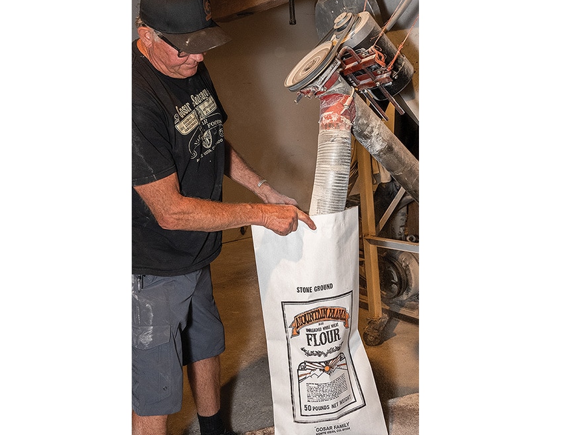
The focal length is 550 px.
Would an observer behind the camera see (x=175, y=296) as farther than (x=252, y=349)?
No

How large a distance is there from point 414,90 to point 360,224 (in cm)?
104

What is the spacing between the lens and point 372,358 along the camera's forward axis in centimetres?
248

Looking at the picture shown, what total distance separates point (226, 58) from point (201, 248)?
111 inches

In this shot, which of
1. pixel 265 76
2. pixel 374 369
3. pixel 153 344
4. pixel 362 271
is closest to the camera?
pixel 153 344

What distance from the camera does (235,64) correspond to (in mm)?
4086

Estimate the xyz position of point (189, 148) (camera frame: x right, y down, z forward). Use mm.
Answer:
(-260, -178, 1423)

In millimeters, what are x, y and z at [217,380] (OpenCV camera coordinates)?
(-224, 506, 1719)

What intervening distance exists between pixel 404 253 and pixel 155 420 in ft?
5.04

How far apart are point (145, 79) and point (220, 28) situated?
223mm

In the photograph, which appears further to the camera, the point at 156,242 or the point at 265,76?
the point at 265,76

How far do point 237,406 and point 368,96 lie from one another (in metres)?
1.27

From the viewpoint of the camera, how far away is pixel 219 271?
3786mm

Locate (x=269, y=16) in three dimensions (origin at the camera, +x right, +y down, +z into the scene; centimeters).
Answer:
(-16, -150, 413)

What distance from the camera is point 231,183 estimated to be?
423 cm

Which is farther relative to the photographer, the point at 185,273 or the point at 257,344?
the point at 257,344

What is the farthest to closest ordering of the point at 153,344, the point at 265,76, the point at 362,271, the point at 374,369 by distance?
the point at 265,76
the point at 362,271
the point at 374,369
the point at 153,344

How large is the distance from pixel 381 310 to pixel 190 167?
1.45 meters

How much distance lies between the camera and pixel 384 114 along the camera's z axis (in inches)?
63.5

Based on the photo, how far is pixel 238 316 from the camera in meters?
3.00

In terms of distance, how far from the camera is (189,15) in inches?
51.9

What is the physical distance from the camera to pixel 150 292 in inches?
56.0

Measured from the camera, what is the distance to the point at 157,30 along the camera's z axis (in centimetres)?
132
